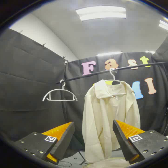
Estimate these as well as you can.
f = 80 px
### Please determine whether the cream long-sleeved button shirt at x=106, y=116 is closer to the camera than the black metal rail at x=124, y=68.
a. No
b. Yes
b

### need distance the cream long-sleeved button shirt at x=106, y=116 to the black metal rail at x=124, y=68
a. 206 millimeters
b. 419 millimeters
b

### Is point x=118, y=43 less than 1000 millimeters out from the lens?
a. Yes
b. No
b

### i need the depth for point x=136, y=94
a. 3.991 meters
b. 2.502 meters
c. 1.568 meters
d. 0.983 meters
d

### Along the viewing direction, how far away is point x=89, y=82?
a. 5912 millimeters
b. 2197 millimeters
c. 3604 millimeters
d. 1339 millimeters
d

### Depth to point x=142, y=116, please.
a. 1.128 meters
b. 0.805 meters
b

